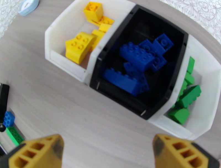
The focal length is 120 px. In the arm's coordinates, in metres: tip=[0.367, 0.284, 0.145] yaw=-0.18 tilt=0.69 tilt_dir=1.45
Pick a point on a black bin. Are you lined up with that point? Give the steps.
Black bin: pixel (110, 91)
Where the gripper would land, going straight down: (114, 123)
Offset right in the picture ≈ -0.005 m
Offset up in the picture ≈ 0.058 m
Picture right, in the arm's axes = (cos(yaw), sin(yaw)) = (cos(-0.18), sin(-0.18)) = (0.984, -0.179)
Picture up, in the arm's axes = (-sin(yaw), cos(yaw)) = (0.179, 0.984)
Move = offset right × picture right + offset up × picture up = -0.005 × (0.984, -0.179) + 0.058 × (0.179, 0.984) = (0.005, 0.058) m
New position = tip + move = (0.367, 0.284) + (0.005, 0.058) = (0.372, 0.342) m
Length of the move = √(0.005² + 0.058²) = 0.058 m
Lined up (within 0.02 m)? 0.058 ≥ 0.02, so no
